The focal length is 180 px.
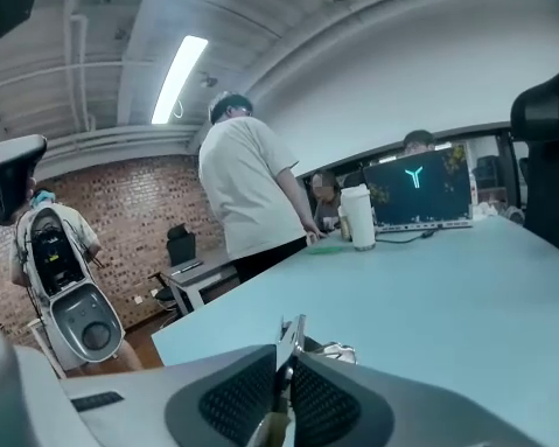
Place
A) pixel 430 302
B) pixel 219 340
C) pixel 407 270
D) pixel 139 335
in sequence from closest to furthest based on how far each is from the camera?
pixel 430 302, pixel 219 340, pixel 407 270, pixel 139 335

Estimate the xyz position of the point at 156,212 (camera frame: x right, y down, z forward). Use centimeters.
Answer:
(-168.5, -19.1, 218.1)

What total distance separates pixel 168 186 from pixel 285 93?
203.6 cm

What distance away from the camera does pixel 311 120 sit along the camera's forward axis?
2.037m

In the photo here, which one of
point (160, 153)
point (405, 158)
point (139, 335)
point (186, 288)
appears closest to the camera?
point (405, 158)

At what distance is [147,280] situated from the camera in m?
1.914

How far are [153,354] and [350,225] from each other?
1.922m

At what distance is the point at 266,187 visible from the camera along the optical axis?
0.746 meters

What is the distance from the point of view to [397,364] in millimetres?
127

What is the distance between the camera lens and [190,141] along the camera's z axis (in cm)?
248.6

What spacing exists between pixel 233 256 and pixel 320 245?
0.399 m

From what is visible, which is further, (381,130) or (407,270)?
(381,130)

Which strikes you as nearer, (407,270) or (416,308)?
(416,308)

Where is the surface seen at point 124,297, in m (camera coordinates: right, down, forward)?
(-1.966, 0.840, 1.665)

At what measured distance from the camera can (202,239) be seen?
2577 millimetres

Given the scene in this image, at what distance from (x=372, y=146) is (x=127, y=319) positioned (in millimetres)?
3523

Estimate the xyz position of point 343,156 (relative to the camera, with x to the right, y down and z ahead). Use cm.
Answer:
(72.7, -78.1, 193.9)

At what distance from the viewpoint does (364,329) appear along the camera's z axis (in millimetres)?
198

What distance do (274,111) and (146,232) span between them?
7.789 ft

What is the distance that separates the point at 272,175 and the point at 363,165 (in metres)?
1.559

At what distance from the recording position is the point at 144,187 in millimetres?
2106

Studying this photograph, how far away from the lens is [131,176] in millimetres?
1994

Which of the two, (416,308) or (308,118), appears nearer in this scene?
(416,308)
